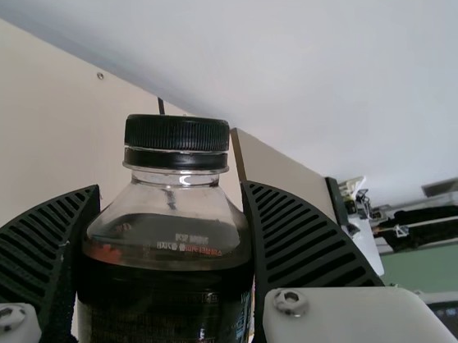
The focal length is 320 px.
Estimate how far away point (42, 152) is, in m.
0.452
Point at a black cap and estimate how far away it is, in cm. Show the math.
Location: (158, 133)
Endpoints: (175, 169), (178, 117)
Size in the image = √((178 − 175)² + (169 − 117)²) = 52 px
Real size ≈ 1.6 cm
Distance = focal length × real size / size in the image = 320 × 1.6 / 52 = 9.8 cm
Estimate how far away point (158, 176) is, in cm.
10.3
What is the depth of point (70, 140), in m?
0.492
